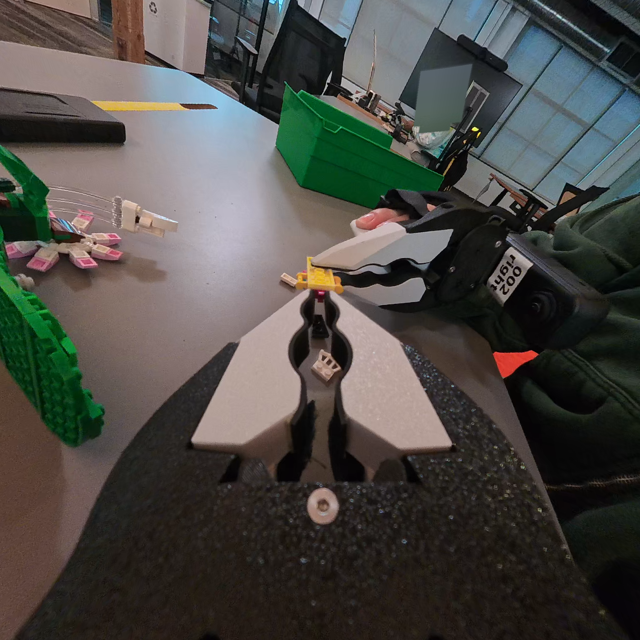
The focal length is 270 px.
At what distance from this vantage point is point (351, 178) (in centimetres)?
46.8

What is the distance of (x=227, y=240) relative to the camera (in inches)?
10.67

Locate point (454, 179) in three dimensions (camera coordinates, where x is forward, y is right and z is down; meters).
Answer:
(2.974, 1.490, -1.556)

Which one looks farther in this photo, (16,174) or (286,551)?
(16,174)

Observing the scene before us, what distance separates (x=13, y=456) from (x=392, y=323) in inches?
11.01

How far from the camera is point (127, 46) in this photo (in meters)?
2.52

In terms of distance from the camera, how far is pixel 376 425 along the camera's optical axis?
0.224ft

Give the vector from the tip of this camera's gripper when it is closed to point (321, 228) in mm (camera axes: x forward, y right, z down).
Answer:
(232, 2, -116)

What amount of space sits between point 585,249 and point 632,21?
613.8 cm

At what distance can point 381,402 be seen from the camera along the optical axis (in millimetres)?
74

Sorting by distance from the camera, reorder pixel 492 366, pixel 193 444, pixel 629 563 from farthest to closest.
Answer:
pixel 492 366 > pixel 629 563 > pixel 193 444

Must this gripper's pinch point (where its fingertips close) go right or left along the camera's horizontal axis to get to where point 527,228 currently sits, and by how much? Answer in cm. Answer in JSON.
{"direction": "right", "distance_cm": 222.0}

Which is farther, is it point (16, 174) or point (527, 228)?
point (527, 228)

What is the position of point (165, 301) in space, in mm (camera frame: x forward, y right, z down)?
(190, -110, -13)

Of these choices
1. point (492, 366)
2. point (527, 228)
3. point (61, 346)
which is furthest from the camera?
point (527, 228)

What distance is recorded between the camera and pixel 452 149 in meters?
2.63

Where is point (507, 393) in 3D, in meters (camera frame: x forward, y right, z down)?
(0.289, 0.202, 0.080)

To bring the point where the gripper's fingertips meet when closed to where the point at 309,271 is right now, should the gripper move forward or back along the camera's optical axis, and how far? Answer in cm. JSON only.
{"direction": "forward", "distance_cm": 2.3}

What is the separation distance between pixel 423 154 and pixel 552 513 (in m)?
2.99

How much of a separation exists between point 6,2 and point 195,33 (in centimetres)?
168.3

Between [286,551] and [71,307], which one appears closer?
[286,551]

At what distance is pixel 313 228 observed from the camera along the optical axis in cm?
37.3

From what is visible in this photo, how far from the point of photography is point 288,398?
0.247 ft

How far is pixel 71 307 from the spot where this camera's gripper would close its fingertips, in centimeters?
14.9

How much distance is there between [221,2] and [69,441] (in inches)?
242.48

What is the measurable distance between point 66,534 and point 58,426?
40 mm

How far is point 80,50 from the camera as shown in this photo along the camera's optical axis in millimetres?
2446
